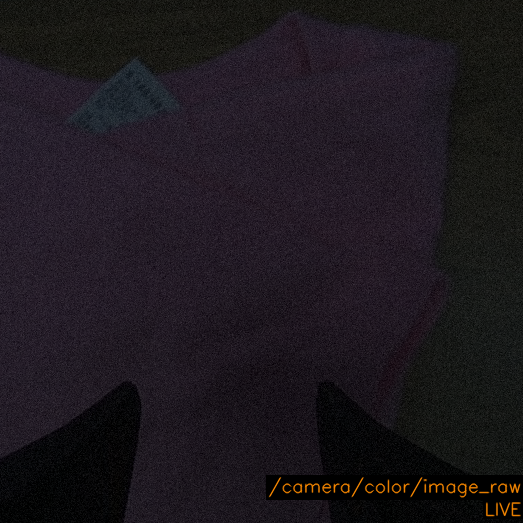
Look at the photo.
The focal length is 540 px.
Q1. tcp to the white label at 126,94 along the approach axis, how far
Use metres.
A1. 0.104 m

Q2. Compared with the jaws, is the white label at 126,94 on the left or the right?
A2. Left

